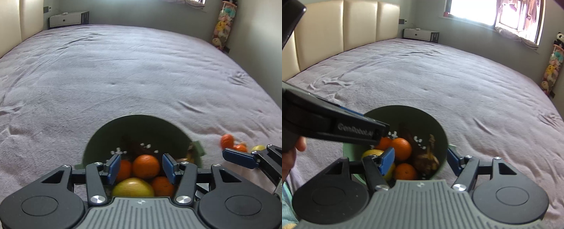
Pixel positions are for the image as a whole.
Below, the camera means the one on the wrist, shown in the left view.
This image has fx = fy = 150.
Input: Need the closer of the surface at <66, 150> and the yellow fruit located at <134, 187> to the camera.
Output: the yellow fruit located at <134, 187>
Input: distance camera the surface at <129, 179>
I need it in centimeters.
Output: 21.5 cm
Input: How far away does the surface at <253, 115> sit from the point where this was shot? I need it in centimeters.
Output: 48.3 cm
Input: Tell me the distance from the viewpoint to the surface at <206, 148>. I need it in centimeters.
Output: 33.7 cm
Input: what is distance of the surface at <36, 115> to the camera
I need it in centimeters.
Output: 33.7 cm
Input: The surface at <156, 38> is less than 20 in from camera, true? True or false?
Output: false
